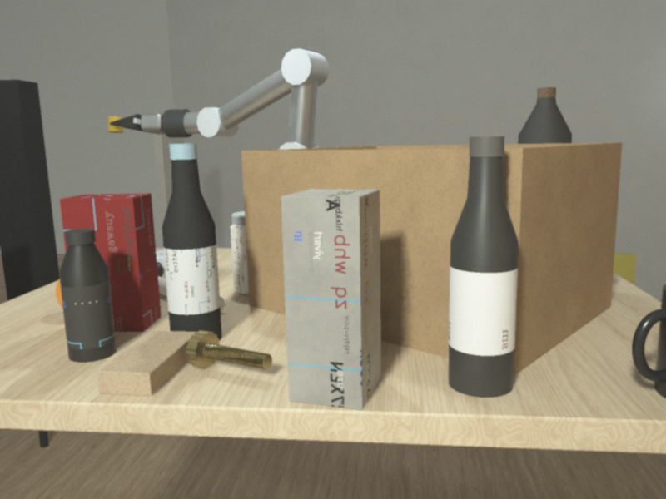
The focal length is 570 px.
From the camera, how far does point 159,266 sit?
3.301 feet

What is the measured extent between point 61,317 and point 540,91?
2.735 ft

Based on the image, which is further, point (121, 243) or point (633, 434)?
point (121, 243)

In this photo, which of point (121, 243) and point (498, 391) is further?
point (121, 243)

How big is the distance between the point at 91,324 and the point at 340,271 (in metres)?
0.31

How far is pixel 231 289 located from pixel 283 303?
6.78 inches

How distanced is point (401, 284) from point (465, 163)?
15.4 centimetres

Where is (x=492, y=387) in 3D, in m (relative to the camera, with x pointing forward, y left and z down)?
(0.516, -0.143, 0.124)

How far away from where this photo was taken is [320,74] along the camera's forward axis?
3.399ft

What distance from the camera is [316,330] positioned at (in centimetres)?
49.7

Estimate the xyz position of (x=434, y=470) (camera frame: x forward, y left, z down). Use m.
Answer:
(1.871, -0.329, 0.719)

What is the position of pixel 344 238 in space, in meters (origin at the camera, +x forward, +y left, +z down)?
(0.474, -0.009, -0.009)

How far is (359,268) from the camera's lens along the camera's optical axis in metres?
0.47

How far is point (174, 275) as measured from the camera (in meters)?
0.65

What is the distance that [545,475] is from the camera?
1829 millimetres

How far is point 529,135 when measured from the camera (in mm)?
973

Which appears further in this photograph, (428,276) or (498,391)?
(428,276)

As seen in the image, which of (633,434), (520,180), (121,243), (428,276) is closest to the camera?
(633,434)

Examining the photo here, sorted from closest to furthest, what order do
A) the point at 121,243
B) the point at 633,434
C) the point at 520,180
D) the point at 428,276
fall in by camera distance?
1. the point at 633,434
2. the point at 520,180
3. the point at 428,276
4. the point at 121,243

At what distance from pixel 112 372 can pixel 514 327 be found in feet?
1.22

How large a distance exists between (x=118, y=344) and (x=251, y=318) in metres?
0.17

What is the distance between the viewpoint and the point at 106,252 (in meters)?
0.70

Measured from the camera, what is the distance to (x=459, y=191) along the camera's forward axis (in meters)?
0.57
